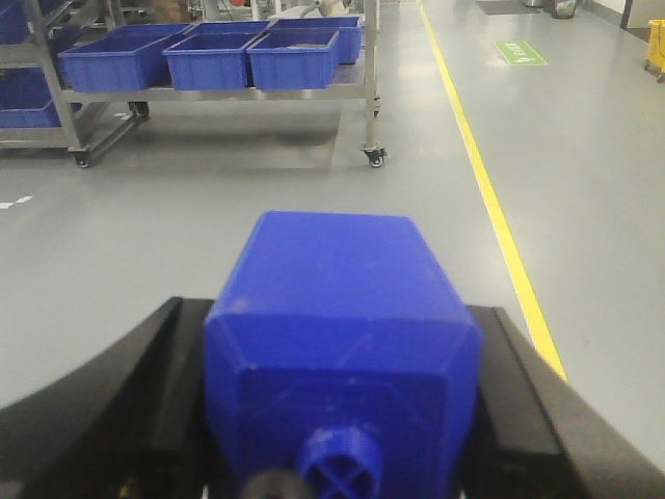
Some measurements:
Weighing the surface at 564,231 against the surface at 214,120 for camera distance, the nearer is the surface at 564,231.
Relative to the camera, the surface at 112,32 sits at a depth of 2.54 m.
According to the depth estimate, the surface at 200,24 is 2.66 m from the camera.
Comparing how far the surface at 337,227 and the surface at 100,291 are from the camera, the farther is the surface at 100,291.
